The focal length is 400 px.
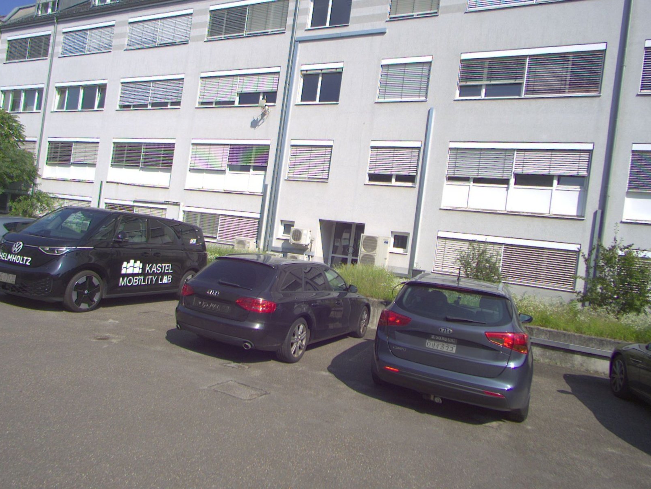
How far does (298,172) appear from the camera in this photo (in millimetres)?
16685

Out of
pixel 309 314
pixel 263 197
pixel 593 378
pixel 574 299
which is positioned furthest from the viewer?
pixel 263 197

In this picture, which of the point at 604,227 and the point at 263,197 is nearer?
the point at 604,227

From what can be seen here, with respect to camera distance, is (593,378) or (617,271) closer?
(593,378)

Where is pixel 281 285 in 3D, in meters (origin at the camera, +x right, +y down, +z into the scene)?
(-0.60, 0.53, 5.40)

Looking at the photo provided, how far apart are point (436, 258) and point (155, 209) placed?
13.3 m

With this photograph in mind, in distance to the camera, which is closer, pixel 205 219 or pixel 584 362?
pixel 584 362

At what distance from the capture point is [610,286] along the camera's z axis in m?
10.6

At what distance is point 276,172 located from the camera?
1683cm

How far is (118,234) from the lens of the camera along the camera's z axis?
7494 millimetres

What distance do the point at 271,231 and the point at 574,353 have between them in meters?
11.5

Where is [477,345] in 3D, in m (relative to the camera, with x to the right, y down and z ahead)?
(1.54, 1.00, 4.17)

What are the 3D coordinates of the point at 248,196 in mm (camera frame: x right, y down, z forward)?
(-3365, -2021, 17372)

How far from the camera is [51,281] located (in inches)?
253

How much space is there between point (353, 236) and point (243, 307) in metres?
12.6

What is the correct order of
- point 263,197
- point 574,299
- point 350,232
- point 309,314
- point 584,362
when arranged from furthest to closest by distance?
point 350,232 > point 263,197 > point 574,299 > point 584,362 > point 309,314

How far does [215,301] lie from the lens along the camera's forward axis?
5.30 m

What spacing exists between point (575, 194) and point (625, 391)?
877 centimetres

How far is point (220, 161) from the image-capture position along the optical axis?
1814 centimetres

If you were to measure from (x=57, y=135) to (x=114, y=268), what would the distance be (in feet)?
64.6

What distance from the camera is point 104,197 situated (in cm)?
2050

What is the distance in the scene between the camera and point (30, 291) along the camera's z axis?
6.34m

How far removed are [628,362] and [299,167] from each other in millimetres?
12882
